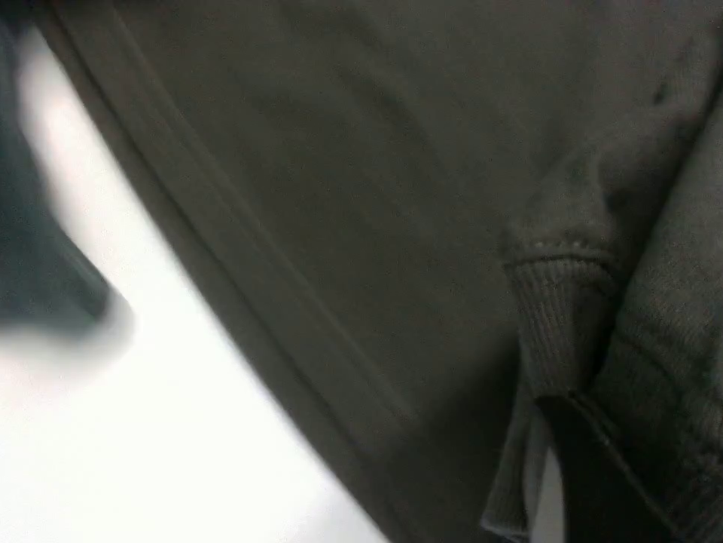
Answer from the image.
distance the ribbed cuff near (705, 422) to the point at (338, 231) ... 5.8 inches
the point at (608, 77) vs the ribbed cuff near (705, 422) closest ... the ribbed cuff near (705, 422)
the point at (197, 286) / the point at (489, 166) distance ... 4.3 inches
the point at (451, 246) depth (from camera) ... 8.9 inches
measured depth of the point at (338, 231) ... 9.2 inches
